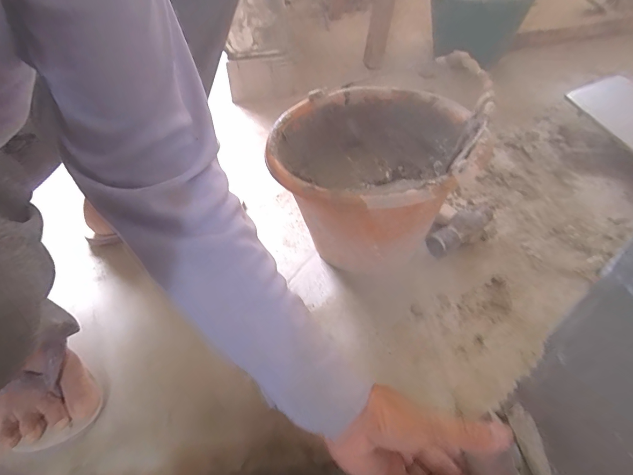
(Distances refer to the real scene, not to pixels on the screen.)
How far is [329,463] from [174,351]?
0.715ft

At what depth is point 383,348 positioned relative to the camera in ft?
1.348

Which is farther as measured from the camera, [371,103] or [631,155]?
[631,155]

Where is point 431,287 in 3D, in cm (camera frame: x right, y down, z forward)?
(15.1, 6.7, 47.1)

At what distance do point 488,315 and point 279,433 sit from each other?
28.3 cm

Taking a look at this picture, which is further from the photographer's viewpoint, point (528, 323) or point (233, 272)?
point (528, 323)

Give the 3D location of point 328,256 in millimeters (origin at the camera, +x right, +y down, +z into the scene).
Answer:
(15, 26, 479)

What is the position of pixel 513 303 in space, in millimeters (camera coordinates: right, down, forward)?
(245, 83, 450)

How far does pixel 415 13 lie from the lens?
4.386ft

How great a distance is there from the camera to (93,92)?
0.192 m

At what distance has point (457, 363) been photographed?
15.73 inches

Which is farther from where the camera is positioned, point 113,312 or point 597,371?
point 113,312

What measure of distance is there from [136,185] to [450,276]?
1.330 feet

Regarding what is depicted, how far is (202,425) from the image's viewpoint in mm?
351

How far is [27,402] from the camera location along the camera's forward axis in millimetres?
343

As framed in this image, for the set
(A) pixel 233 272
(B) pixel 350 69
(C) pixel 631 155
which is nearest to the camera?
(A) pixel 233 272

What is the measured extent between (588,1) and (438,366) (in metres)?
1.546

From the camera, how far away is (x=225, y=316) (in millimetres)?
248

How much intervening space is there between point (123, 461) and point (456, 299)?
0.415m

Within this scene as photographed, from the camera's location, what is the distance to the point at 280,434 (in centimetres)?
34.3

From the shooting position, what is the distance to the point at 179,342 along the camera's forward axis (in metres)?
0.420

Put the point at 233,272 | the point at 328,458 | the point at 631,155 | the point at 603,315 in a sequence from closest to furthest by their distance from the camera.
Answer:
the point at 603,315 → the point at 233,272 → the point at 328,458 → the point at 631,155

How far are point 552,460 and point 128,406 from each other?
386mm
